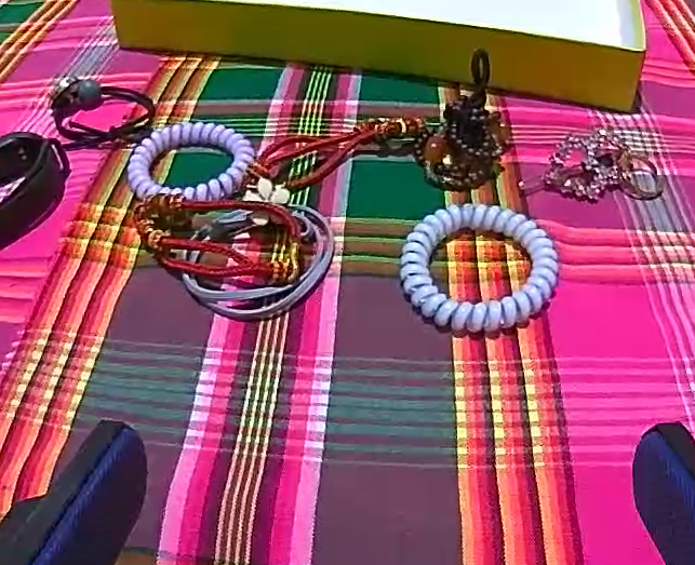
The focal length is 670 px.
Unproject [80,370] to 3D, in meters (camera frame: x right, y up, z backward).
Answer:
(-0.085, -0.028, -0.198)

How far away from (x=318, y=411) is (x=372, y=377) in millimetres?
19

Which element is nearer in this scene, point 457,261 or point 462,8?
point 457,261

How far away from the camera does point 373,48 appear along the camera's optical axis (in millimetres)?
300

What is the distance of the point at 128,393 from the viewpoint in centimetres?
19.2

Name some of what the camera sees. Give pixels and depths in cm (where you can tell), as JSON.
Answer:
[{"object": "black cord bracelet", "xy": [102, 111]}, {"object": "dark beaded charm", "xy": [464, 149], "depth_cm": 25.0}, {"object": "empty yellow box", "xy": [377, 36], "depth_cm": 29.5}]

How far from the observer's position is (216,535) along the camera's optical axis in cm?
16.0

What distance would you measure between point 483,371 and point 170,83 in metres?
0.216

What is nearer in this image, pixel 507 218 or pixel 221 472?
pixel 221 472

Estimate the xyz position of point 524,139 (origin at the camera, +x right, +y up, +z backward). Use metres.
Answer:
(0.075, 0.060, -0.271)

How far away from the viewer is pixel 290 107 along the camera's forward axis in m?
0.292

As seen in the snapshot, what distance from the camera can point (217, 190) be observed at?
0.244m

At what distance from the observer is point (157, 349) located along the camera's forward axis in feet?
0.668

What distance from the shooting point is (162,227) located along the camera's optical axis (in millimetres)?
241

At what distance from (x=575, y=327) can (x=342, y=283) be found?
0.077 meters

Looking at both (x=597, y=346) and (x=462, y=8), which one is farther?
(x=462, y=8)

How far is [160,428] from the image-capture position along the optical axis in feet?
0.603

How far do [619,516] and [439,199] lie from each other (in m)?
0.136
